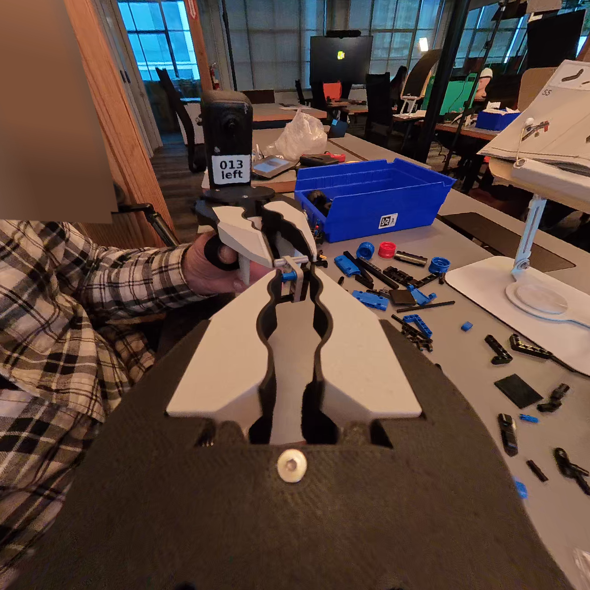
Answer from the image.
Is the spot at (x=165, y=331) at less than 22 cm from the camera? no
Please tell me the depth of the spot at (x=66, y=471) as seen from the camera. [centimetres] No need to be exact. 23
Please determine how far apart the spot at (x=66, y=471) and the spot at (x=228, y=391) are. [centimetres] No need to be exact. 28
